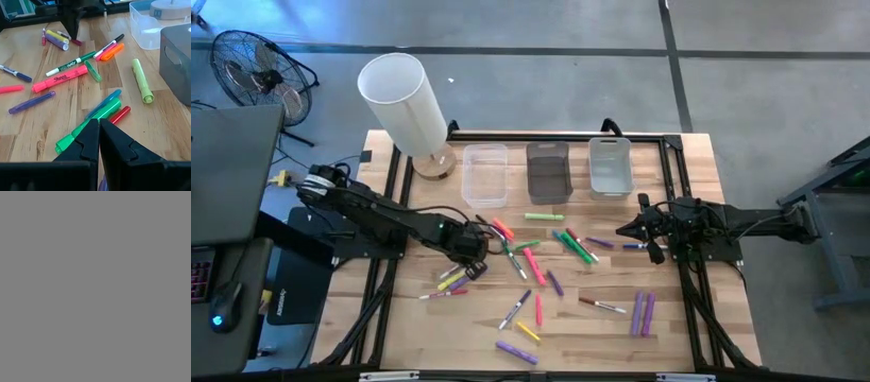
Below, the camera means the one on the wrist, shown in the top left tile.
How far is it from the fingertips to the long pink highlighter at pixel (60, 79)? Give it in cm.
25.4 cm

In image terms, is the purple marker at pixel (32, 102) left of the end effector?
Yes

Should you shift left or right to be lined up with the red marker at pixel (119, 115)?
Right

